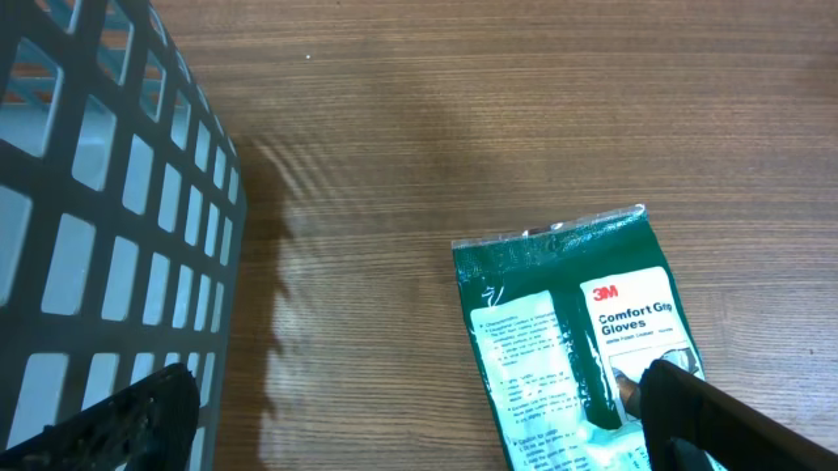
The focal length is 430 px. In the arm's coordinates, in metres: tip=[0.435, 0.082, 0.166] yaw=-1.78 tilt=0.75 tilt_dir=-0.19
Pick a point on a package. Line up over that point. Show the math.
Package: at (574, 312)
Where the gripper would land: (424, 372)
Offset right in the picture ~ 0.092 m
Offset up in the picture ~ 0.036 m
Picture right, in the arm's axes = (cos(yaw), sin(yaw)) = (cos(-1.78), sin(-1.78)) = (-0.208, -0.978)
Picture up, in the arm's axes = (-sin(yaw), cos(yaw)) = (0.978, -0.208)
Move = offset right * picture right + offset up * picture up = 0.092 * (-0.208, -0.978) + 0.036 * (0.978, -0.208) = (0.016, -0.097) m
Target = tip + move = (0.435, 0.082) + (0.016, -0.097) = (0.451, -0.015) m
Length of the move = sqrt(0.016**2 + (-0.097)**2) = 0.098 m
Lined up before the move (within 0.02 m)? 0.098 >= 0.02, so no
